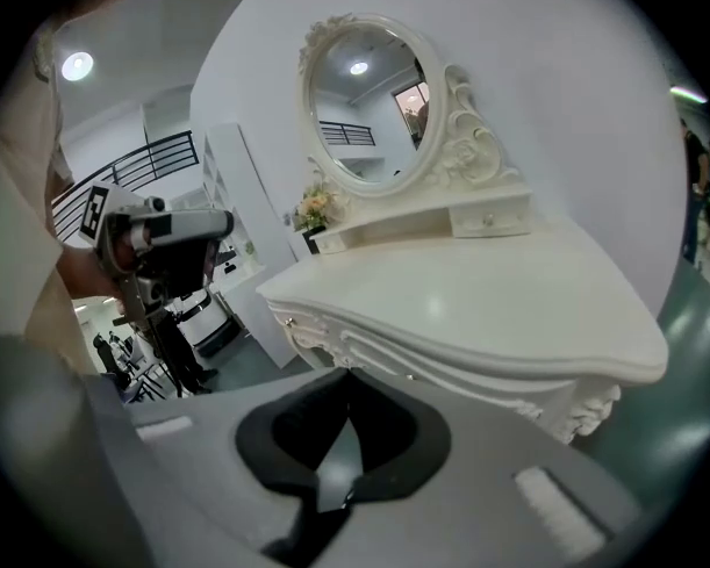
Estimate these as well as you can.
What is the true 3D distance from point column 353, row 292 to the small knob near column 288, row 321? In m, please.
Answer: 0.298 metres
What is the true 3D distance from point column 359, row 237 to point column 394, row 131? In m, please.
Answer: 0.396 metres
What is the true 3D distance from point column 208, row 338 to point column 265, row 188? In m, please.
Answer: 2.042 metres
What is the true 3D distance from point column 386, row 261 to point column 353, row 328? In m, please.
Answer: 0.202 metres
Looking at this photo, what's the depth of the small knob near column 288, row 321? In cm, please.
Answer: 53.4 centimetres
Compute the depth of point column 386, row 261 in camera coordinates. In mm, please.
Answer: 428 millimetres
